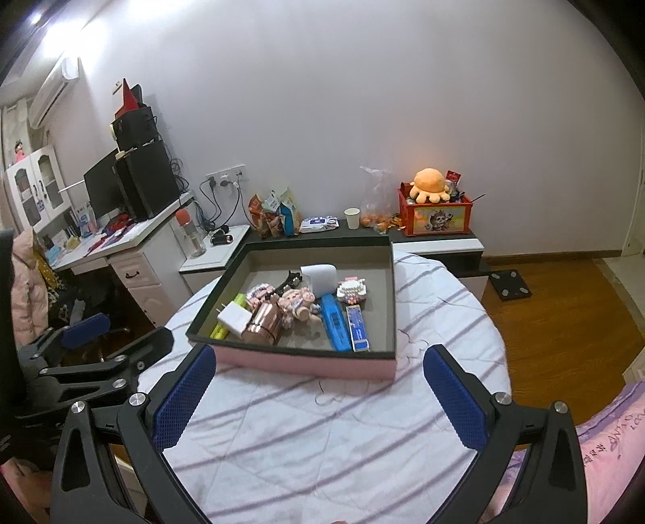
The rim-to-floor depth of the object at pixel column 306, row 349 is 2.1 inches.
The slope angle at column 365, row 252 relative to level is 80°.
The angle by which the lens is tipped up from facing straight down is 56°.
